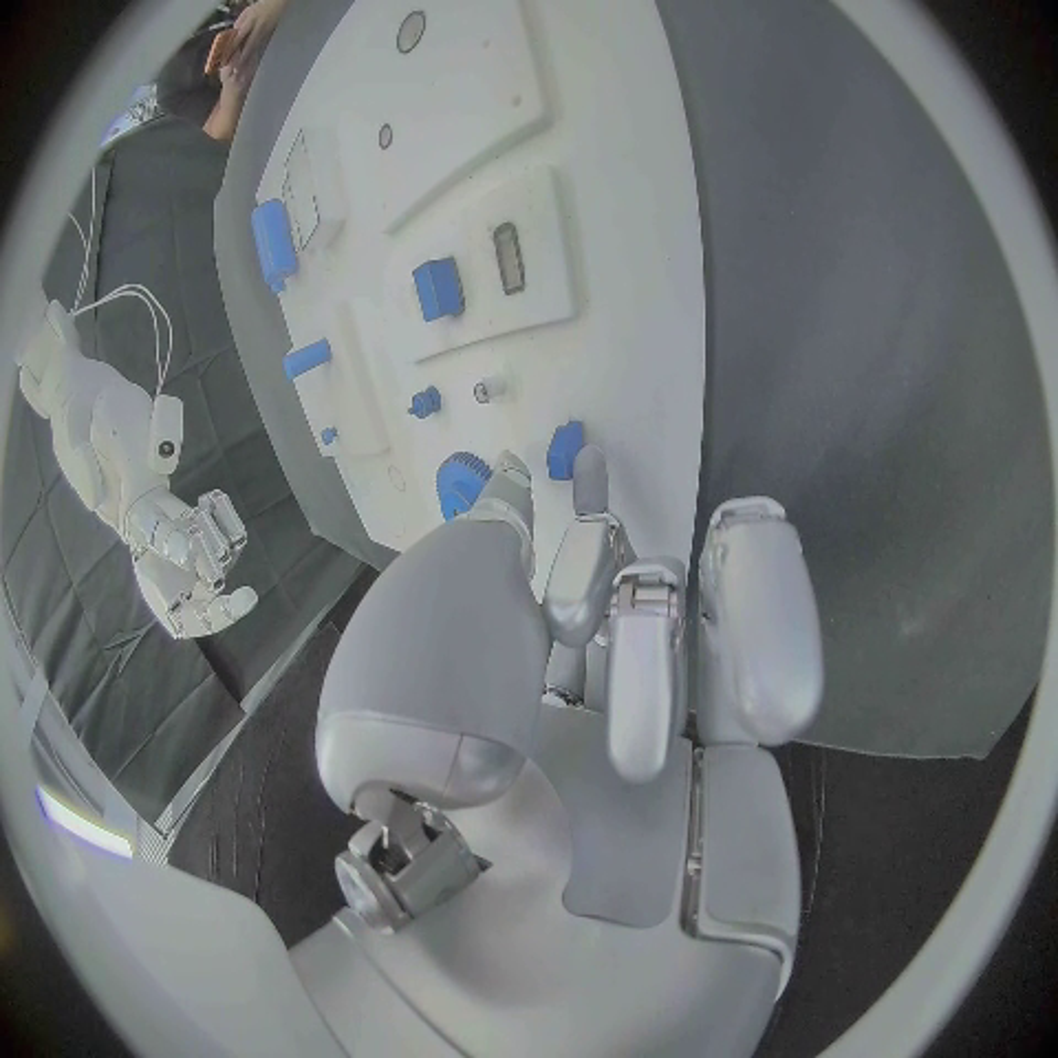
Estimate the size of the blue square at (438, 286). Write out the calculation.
Physical size ≈ 2.3 cm
Endpoints: (432, 260), (445, 316)
Apparent size = √((445 − 432)² + (316 − 260)²) = 57 px
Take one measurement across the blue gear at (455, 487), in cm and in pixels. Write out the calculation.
Physical size ≈ 4.3 cm
Endpoints: (441, 511), (474, 456)
Apparent size = √((474 − 441)² + (511 − 456)²) = 64 px
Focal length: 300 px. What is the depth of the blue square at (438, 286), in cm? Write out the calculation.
Depth = focal length × physical size ÷ apparent size = 300 × 2.3 ÷ 57 = 12.1 cm
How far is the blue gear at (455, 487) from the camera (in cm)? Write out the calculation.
Depth = focal length × physical size ÷ apparent size = 300 × 4.3 ÷ 64 = 20.2 cm
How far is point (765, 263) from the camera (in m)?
0.071
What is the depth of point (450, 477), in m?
0.195
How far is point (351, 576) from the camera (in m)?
1.287
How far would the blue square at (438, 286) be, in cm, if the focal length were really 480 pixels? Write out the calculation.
Depth = focal length × physical size ÷ apparent size = 480 × 2.3 ÷ 57 = 19.4 cm
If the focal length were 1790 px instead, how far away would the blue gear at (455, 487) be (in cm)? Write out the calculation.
Depth = focal length × physical size ÷ apparent size = 1790 × 4.3 ÷ 64 = 120.3 cm
